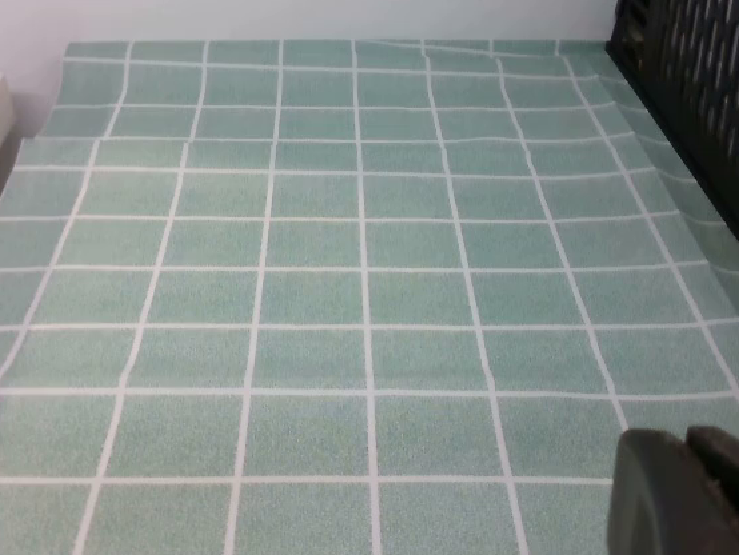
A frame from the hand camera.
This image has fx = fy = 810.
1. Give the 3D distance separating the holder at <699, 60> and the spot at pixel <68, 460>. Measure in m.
roughly 0.386 metres
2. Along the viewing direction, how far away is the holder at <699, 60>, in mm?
roughly 461 millimetres
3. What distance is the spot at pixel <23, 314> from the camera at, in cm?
roughly 36.3 centimetres
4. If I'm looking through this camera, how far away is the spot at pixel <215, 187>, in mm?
roughly 446 millimetres
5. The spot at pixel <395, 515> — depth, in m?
roughly 0.287 metres
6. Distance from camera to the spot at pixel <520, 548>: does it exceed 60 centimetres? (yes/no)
no
